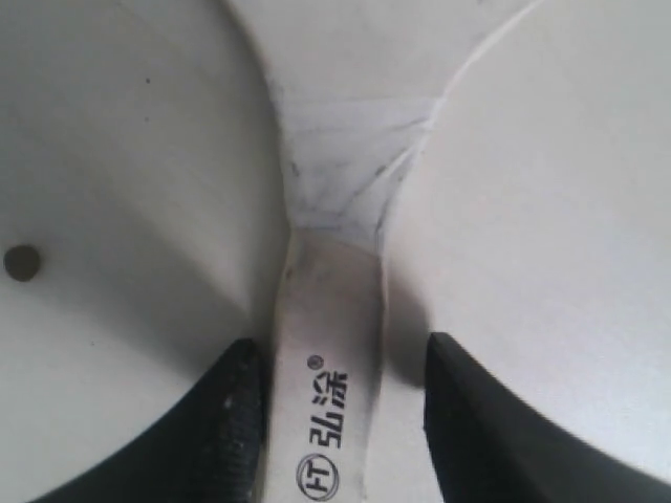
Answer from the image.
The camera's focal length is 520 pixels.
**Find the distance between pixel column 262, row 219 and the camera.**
That's 114 mm.

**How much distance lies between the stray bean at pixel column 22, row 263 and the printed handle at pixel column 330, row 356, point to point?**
roughly 70 mm

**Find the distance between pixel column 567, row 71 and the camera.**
I'd say 110 mm.

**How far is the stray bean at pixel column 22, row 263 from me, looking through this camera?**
I'd say 113 mm.

